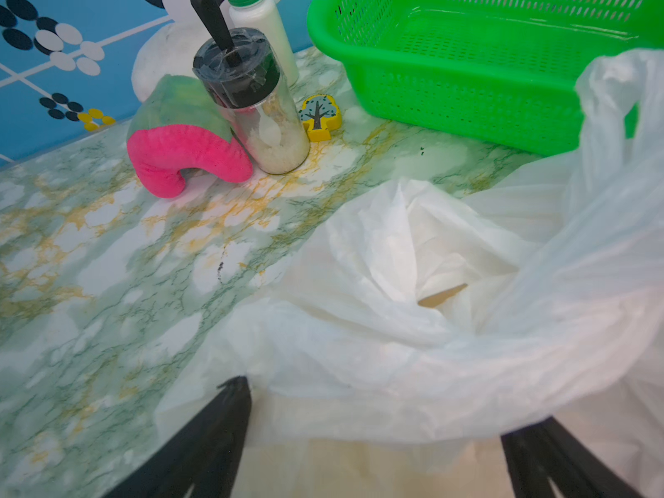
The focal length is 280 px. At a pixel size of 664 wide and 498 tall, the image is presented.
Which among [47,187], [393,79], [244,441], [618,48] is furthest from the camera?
[47,187]

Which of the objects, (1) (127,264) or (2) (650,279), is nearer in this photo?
(2) (650,279)

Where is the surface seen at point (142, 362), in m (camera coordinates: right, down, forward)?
(-0.161, 0.090, 0.268)

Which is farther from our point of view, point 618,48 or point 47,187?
point 47,187

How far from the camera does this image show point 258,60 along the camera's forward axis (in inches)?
8.55

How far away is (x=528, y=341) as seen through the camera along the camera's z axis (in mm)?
68

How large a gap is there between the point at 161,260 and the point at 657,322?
348mm

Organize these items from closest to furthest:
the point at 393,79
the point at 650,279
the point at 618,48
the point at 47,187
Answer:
the point at 650,279, the point at 393,79, the point at 618,48, the point at 47,187

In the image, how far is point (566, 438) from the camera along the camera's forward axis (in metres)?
0.06

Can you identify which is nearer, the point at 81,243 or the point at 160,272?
the point at 160,272

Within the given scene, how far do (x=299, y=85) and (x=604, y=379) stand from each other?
394 millimetres

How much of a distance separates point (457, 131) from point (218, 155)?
24.2cm

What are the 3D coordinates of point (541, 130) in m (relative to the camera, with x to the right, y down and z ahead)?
(0.189, -0.100, 0.225)

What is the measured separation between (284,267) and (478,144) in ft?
0.76

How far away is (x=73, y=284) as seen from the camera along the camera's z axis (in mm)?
315

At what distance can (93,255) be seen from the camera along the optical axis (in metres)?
0.32

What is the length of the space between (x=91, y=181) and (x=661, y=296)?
486mm

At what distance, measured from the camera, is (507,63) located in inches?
11.81

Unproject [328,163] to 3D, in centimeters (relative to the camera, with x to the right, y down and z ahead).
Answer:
(-0.1, -8.9, 30.6)

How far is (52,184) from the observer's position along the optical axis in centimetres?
37.7

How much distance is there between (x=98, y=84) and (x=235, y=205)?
27.1 centimetres

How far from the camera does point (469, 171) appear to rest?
266 mm

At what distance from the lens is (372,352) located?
0.265 ft
